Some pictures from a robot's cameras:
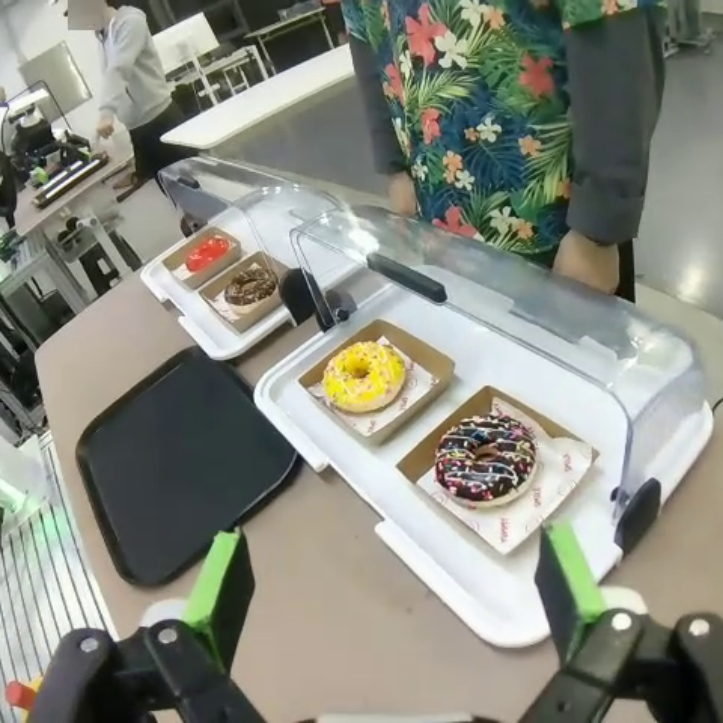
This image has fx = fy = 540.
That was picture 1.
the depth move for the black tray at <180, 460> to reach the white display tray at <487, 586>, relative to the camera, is closer
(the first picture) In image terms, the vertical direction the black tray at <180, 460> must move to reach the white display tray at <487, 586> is down.
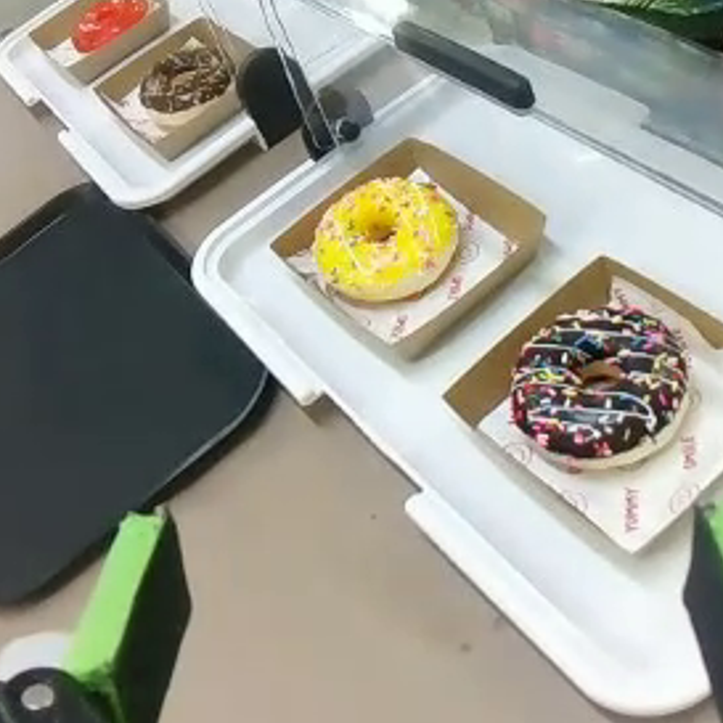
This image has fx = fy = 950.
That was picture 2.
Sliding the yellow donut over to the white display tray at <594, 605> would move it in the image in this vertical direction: down.
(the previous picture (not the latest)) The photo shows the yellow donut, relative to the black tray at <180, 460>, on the right.
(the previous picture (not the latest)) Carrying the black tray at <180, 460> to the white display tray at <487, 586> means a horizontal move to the right in the frame.
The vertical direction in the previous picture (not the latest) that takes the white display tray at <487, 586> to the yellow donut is up.
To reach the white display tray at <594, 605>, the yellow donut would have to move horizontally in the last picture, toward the right.
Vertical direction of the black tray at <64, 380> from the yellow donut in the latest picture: down
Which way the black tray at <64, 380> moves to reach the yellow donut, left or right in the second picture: right.
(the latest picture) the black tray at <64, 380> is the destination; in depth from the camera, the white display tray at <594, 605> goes farther
